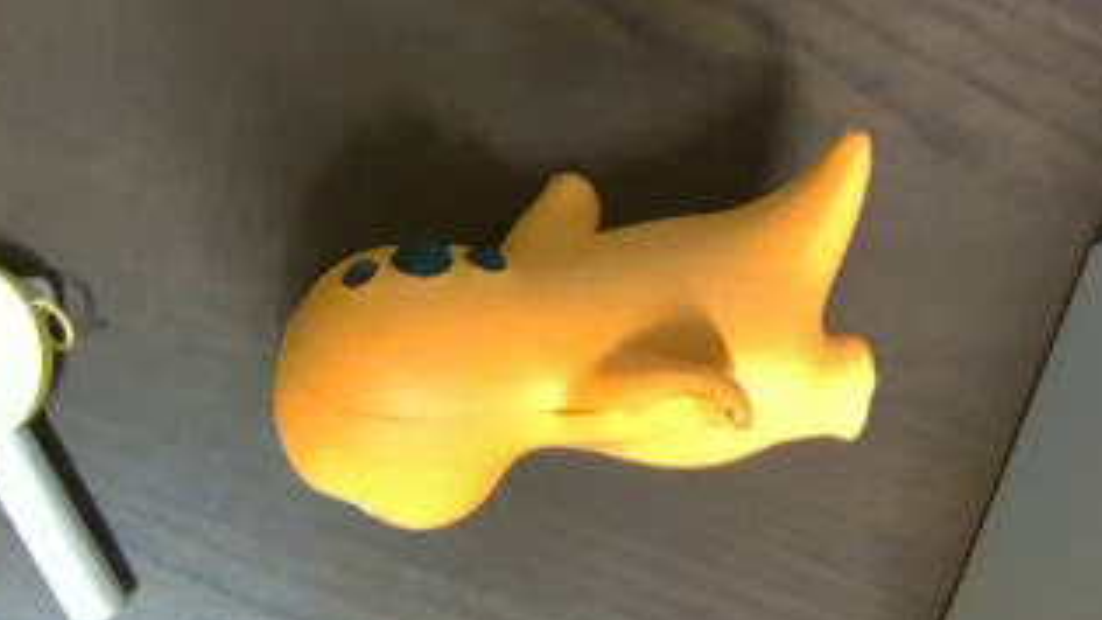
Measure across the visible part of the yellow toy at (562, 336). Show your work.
True size: about 13.1 cm
Edges: (278, 398), (835, 277)
Apparent size = sqrt((835 - 278)^2 + (398 - 277)^2) = 570 px
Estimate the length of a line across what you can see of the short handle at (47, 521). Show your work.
True size: about 5.1 cm
Edges: (3, 443), (104, 619)
Apparent size = sqrt((104 - 3)^2 + (619 - 443)^2) = 203 px
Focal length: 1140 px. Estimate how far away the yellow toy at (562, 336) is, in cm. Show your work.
Distance from the camera = focal length * true size / apparent size = 1140 * 13.1 / 570 = 26.2 cm
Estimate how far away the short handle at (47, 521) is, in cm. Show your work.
Distance from the camera = focal length * true size / apparent size = 1140 * 5.1 / 203 = 28.6 cm
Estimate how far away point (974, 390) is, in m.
0.326
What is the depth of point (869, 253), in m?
0.324
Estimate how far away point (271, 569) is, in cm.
30.2
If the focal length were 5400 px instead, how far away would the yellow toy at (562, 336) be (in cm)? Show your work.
Distance from the camera = focal length * true size / apparent size = 5400 * 13.1 / 570 = 124.1 cm
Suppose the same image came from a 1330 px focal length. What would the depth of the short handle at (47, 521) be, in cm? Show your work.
Distance from the camera = focal length * true size / apparent size = 1330 * 5.1 / 203 = 33.4 cm
